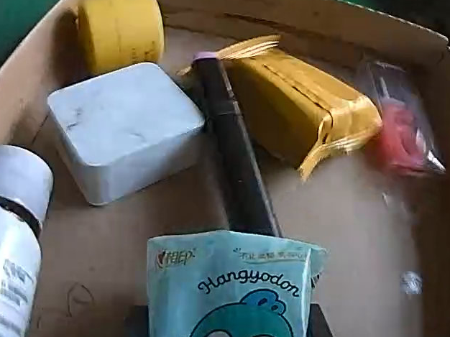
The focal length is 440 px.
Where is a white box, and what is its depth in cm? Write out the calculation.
Pixel: (123, 128)
Edge pixels: (61, 158), (188, 97)
Span in pixels = √((188 - 61)² + (158 - 97)²) = 141 px
True span ≈ 5.2 cm
Distance from the camera = focal length · true span / span in pixels = 440 · 5.2 / 141 = 16.2 cm
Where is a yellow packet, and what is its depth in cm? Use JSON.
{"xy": [302, 103], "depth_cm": 16.6}
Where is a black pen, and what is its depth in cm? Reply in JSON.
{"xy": [238, 165], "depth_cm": 15.1}
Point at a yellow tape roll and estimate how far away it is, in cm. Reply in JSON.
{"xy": [118, 24], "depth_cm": 17.3}
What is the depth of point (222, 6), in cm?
22.2
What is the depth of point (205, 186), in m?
0.170
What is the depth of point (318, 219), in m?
0.172
